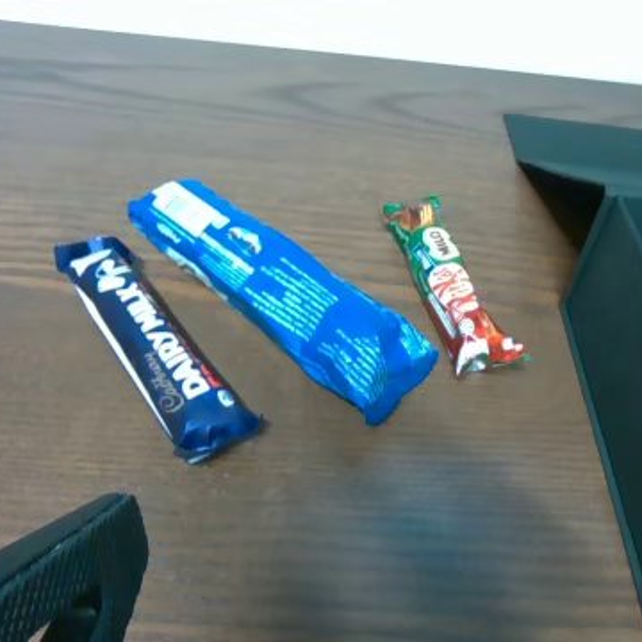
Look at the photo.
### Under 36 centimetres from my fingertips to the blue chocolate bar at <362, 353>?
yep

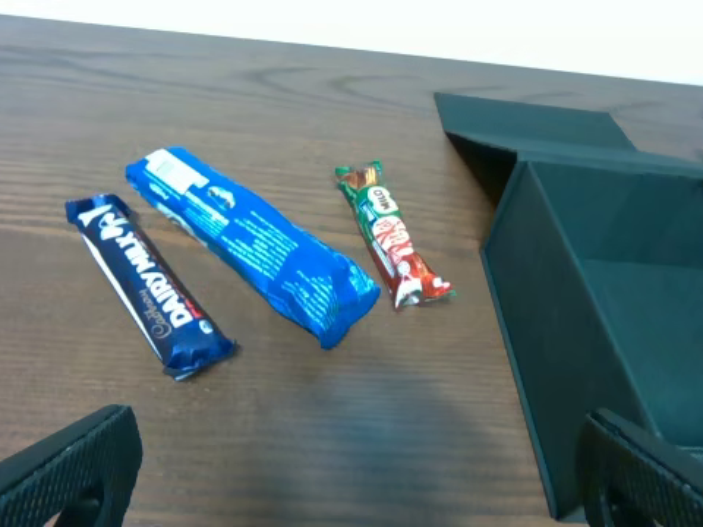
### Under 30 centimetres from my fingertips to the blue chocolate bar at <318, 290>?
yep

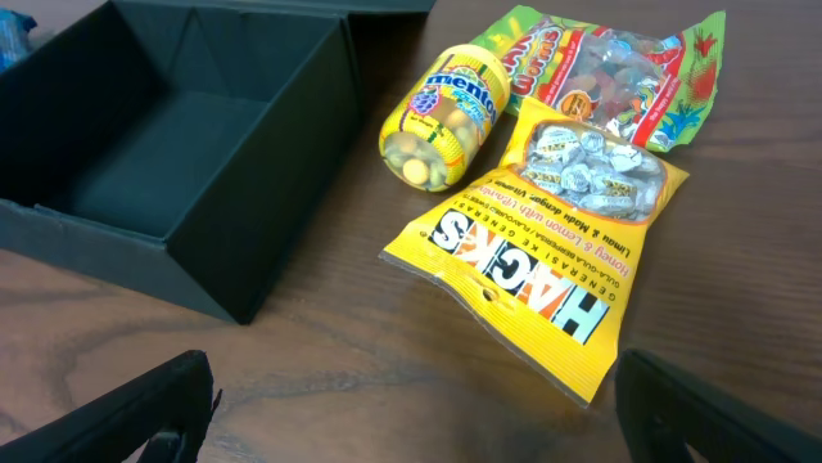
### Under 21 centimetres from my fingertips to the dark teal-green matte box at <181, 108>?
nope

